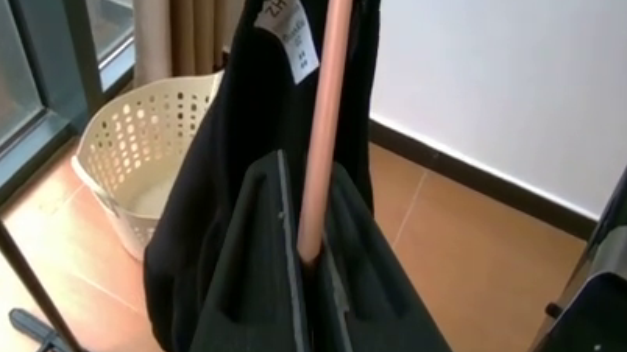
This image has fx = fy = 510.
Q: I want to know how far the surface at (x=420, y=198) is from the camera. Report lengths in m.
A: 1.58 m.
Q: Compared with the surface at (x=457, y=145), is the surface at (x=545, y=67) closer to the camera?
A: Yes.
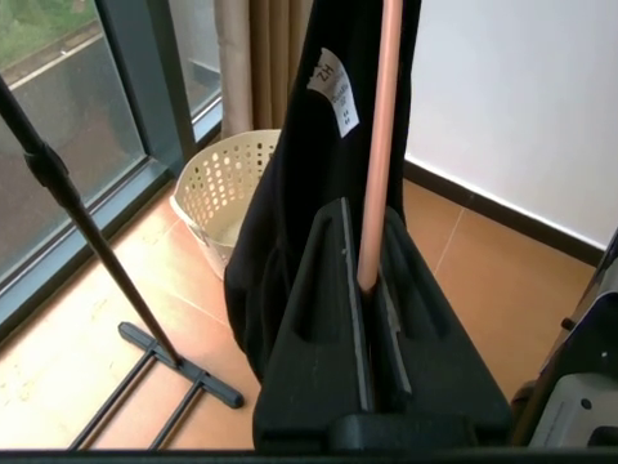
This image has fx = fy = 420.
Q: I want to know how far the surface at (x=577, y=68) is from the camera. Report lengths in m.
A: 1.05 m.
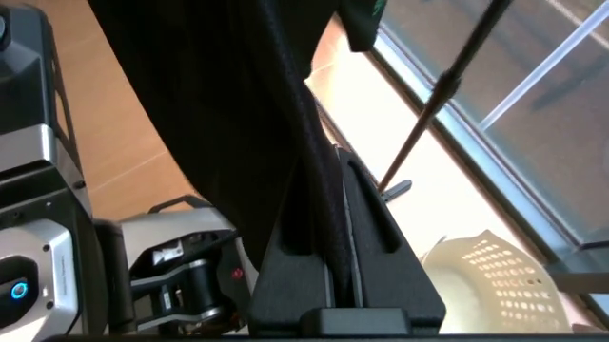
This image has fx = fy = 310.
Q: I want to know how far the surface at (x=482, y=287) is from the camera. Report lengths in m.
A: 1.05 m.
